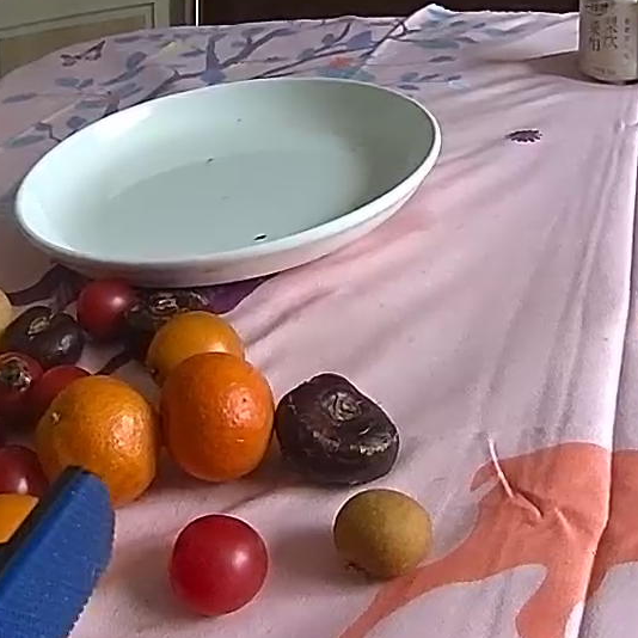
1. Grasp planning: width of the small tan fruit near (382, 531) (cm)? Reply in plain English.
The small tan fruit near (382, 531): about 2.9 centimeters.
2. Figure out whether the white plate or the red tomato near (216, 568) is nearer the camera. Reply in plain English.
The red tomato.
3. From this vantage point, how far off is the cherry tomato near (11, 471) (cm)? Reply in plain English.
22.3 centimeters or so.
